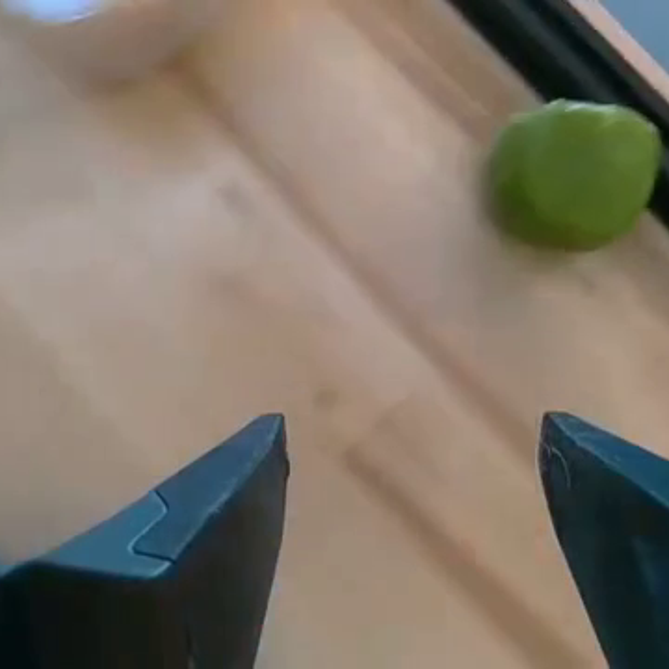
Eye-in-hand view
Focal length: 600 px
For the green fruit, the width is five centimetres.
